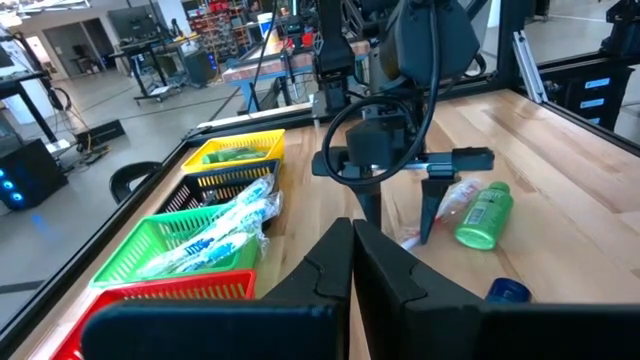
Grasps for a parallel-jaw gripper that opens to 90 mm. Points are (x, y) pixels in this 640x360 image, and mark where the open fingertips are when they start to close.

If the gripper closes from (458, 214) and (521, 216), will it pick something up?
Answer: No

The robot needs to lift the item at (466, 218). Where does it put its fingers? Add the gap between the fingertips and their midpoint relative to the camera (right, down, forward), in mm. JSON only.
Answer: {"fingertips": [[458, 202], [531, 216]], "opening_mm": 74, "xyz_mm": [190, 29, 360]}

